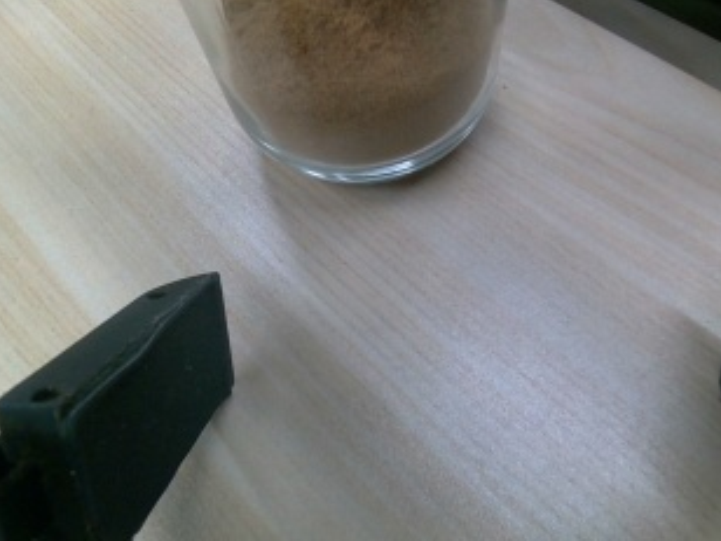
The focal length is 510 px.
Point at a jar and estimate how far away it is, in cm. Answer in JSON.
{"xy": [352, 59], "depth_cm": 11.6}
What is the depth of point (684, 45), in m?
0.184
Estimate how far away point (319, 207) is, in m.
0.157
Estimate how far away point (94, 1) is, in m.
0.198
